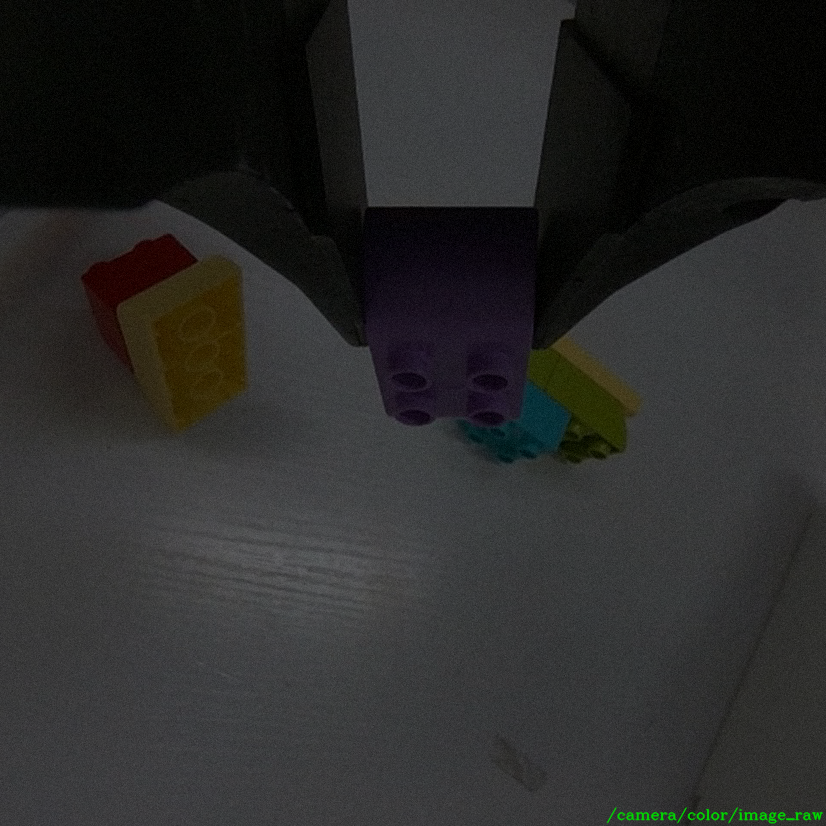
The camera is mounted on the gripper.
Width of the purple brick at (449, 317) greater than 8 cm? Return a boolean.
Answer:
false
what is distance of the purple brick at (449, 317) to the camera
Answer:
12.5 cm.
